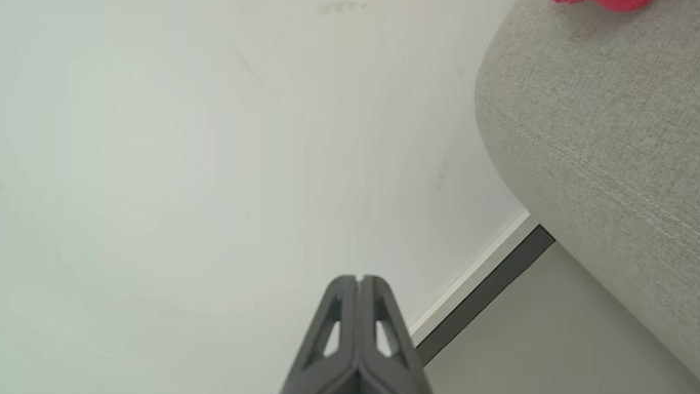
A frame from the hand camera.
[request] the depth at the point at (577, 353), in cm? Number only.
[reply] 57.6
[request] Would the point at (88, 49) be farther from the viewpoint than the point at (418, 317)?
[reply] no
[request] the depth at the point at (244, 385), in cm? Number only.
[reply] 73.2
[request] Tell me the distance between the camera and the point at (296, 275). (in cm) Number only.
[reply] 66.8
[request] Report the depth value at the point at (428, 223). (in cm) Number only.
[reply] 66.8
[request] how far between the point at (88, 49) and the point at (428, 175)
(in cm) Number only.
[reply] 39.8
